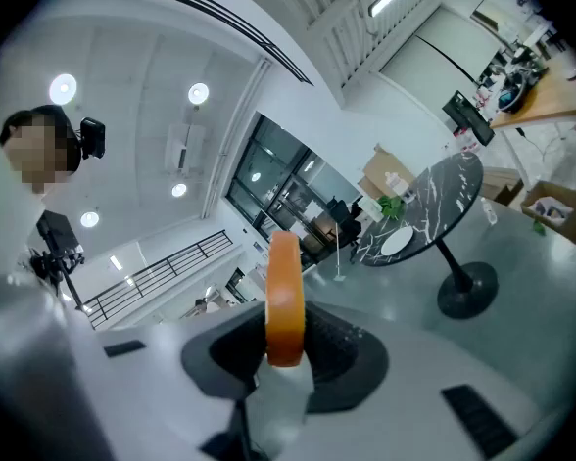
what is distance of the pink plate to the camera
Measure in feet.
not in frame

